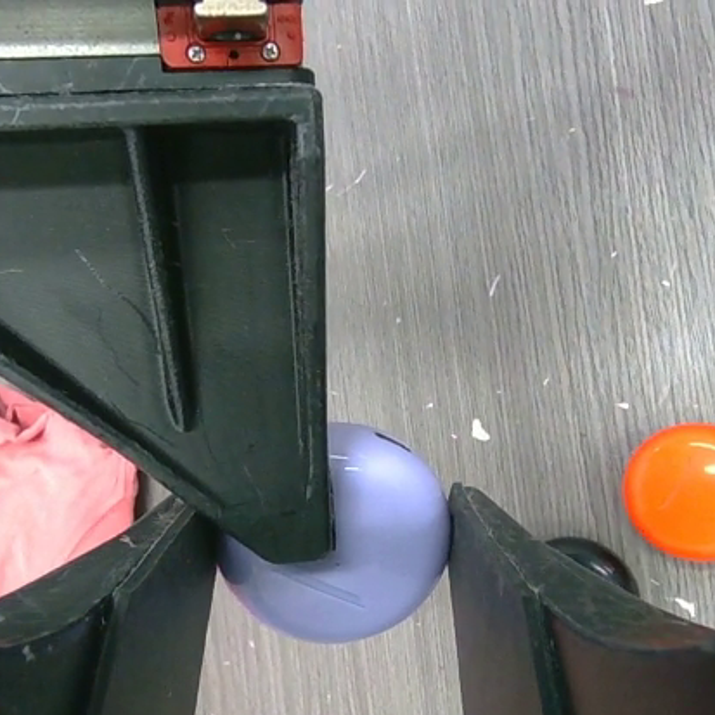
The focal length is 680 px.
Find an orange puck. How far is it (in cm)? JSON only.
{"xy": [696, 485], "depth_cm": 23.5}
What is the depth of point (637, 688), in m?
0.054
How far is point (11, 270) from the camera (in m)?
0.099
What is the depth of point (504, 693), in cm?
9.6
